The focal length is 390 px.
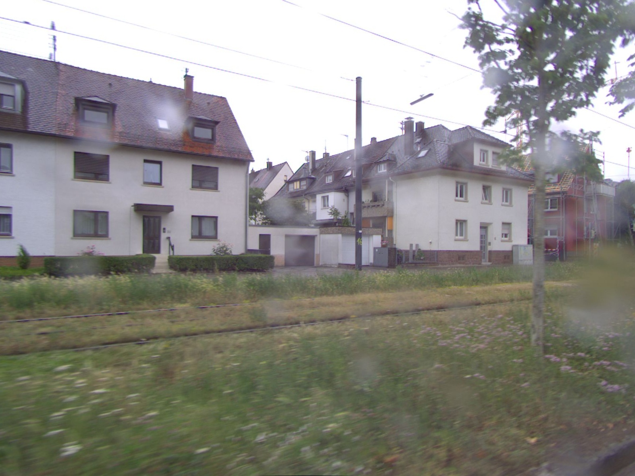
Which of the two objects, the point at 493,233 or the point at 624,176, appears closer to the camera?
the point at 493,233

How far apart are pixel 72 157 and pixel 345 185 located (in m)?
23.6

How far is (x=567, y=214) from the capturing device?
41.0m

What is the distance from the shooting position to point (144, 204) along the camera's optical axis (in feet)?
65.0

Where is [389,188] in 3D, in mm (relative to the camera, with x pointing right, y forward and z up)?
(6118, 33361, 4020)

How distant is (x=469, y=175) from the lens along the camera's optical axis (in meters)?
30.1

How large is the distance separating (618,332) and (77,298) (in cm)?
1014

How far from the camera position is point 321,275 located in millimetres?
12720

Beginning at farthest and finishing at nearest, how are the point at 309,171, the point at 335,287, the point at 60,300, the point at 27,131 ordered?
the point at 309,171
the point at 27,131
the point at 335,287
the point at 60,300

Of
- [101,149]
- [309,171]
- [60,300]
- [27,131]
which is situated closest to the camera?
[60,300]

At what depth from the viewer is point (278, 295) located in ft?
35.8

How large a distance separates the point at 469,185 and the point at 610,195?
29.4m

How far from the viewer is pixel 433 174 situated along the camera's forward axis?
2842 cm

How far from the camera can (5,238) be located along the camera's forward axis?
17.5 m

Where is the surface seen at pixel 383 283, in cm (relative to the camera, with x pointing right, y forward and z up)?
(227, 1348, -152)

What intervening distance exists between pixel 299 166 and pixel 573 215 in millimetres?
31254

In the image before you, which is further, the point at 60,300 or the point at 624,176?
the point at 624,176

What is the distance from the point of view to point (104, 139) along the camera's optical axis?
63.0 feet

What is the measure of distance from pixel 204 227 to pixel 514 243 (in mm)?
24635

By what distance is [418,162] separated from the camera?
2926 centimetres

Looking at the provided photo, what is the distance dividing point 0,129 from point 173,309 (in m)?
15.5

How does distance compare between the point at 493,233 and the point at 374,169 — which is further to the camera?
the point at 374,169

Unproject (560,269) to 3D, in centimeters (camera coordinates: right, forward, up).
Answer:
(1225, 2003, -155)
